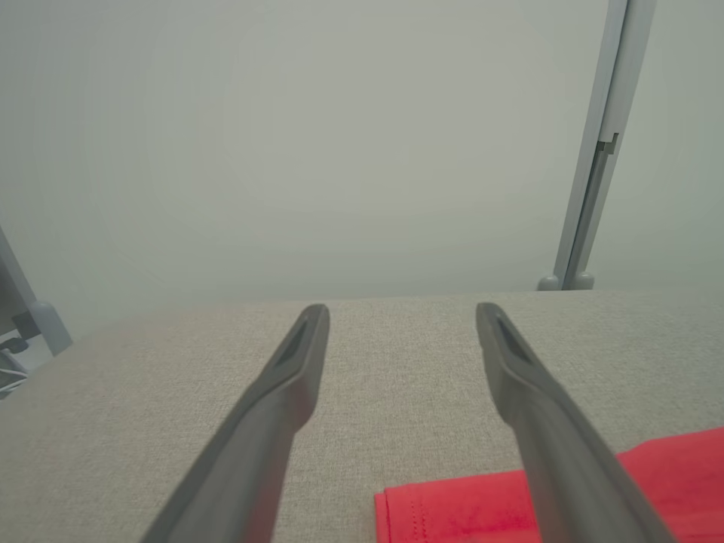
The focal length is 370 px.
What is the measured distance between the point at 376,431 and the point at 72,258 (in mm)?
682

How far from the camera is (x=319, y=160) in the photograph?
0.604m

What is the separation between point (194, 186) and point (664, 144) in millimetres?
790

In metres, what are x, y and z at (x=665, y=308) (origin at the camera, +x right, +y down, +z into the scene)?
(0.320, 0.038, 0.346)

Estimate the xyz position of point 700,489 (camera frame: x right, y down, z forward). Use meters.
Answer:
(0.183, 0.119, 0.166)

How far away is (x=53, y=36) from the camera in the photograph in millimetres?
536

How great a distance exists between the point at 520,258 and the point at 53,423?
2.195ft

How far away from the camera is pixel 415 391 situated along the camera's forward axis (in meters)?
0.265

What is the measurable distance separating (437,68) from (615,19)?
0.278 m

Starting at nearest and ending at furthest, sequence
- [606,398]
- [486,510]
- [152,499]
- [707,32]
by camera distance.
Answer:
1. [486,510]
2. [152,499]
3. [606,398]
4. [707,32]

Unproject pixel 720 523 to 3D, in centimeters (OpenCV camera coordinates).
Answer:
(17.9, 12.7, 15.0)

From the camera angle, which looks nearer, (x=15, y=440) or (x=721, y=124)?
(x=15, y=440)

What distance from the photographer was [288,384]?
0.250 ft

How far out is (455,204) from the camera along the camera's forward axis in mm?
630

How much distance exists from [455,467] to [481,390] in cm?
6.8

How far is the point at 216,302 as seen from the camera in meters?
0.712

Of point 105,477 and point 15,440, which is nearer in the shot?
point 105,477

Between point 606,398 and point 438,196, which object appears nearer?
point 606,398

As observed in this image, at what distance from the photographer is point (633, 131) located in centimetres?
56.8

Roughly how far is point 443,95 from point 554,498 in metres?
0.596

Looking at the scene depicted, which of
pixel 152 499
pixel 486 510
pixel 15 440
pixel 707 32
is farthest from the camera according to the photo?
pixel 707 32

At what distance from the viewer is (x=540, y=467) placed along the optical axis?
0.062m

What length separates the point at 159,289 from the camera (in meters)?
0.705
